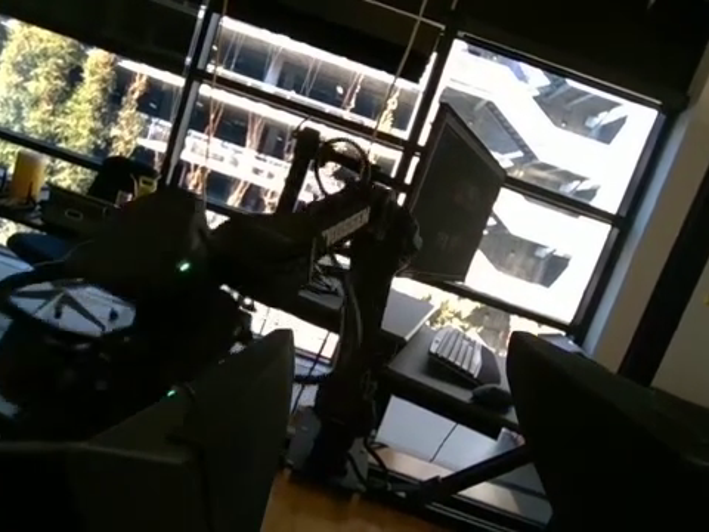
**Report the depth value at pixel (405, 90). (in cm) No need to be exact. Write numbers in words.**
three hundred thirty-two centimetres

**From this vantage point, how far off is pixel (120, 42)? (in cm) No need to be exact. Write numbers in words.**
three hundred thirty-one centimetres

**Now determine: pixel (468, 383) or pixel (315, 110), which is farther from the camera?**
pixel (315, 110)

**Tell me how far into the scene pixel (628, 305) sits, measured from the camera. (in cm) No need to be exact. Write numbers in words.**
three hundred twenty-five centimetres

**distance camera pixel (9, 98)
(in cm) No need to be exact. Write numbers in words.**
three hundred thirty-eight centimetres

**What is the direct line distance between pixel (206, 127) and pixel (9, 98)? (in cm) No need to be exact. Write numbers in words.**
one hundred forty-two centimetres

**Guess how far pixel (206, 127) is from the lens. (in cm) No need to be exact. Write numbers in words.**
three hundred forty-one centimetres

